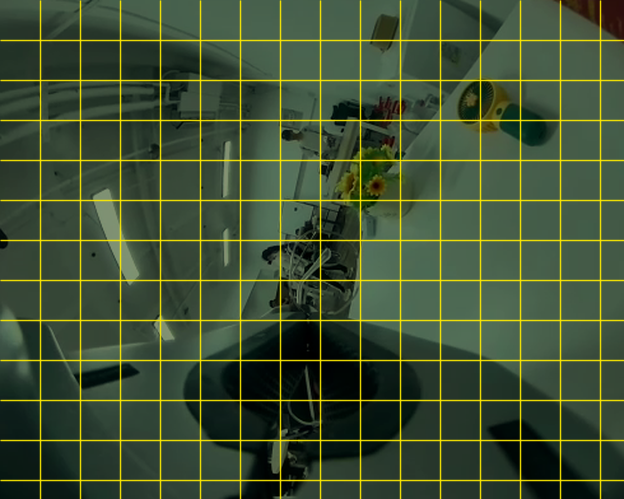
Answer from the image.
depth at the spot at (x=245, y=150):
4.4 metres.
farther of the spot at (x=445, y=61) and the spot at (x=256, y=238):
The spot at (x=256, y=238).
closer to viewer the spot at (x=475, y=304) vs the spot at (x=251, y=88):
The spot at (x=475, y=304).
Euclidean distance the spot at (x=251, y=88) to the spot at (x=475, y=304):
5.7 metres.
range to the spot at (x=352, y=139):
2.0 metres.
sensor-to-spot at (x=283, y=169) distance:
4.6 metres.
